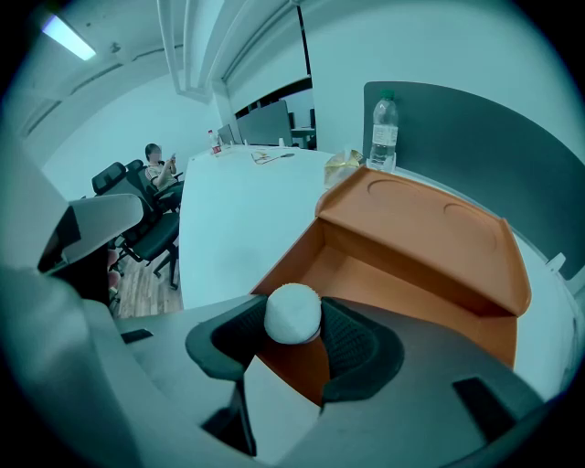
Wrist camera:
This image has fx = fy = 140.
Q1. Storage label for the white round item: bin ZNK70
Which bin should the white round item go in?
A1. Bin ZNK70

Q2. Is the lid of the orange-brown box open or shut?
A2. The lid is open.

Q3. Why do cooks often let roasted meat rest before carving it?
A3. Resting helps the meat keep more of its juices when it is cut.

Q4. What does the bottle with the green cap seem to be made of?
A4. It seems to be made of clear plastic.

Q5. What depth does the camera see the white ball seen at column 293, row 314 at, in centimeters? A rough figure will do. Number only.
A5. 9

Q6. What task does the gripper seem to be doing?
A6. Moving a white object into or out of a box

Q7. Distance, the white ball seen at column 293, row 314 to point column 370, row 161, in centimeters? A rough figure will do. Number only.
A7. 44

